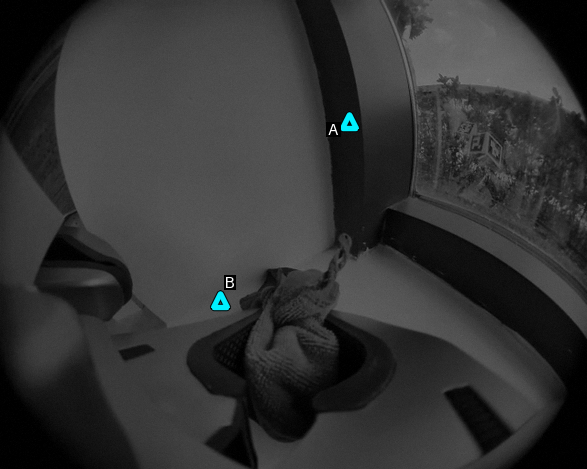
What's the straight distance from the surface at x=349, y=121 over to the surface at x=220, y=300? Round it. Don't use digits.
twenty-two centimetres
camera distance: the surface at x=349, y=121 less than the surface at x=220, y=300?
yes
